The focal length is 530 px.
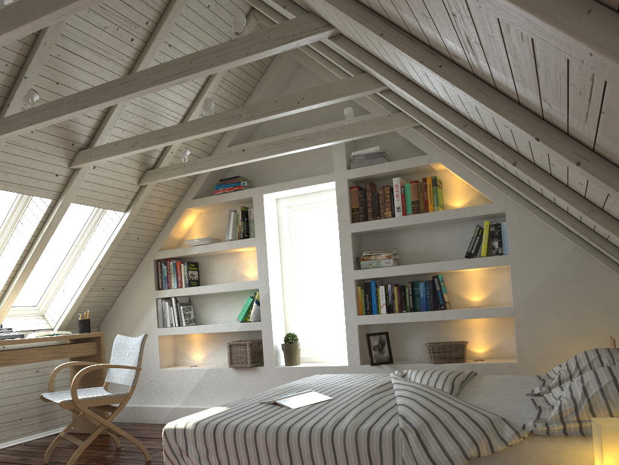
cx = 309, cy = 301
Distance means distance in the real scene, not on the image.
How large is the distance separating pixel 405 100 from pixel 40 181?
2289 mm

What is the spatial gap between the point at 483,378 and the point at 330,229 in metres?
1.89

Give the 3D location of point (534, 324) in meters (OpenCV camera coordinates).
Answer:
(1.38, 0.14, 3.26)

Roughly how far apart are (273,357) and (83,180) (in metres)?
1.81

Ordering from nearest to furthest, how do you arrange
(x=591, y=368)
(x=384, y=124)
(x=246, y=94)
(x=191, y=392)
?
1. (x=591, y=368)
2. (x=384, y=124)
3. (x=246, y=94)
4. (x=191, y=392)

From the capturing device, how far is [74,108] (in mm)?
2515

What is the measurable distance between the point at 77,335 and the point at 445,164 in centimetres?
291

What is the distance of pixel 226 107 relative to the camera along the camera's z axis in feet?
13.2

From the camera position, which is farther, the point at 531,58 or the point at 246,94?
the point at 246,94

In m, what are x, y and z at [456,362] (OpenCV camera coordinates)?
(0.97, 0.40, 3.49)

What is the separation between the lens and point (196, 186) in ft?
14.3

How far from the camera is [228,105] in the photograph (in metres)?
4.03

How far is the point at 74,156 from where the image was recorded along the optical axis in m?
3.36

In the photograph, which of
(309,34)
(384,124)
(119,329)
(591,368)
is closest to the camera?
(309,34)

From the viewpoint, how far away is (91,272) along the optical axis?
4.22 metres

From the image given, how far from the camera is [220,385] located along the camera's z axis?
4.28 meters

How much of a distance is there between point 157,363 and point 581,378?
3.56m

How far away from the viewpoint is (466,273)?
362cm

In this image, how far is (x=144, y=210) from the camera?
4182mm

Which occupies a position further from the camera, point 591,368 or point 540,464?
point 591,368

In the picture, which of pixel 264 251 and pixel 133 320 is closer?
pixel 264 251

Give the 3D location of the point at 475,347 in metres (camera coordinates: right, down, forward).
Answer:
(1.13, 0.31, 3.60)

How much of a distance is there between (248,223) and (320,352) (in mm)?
1159
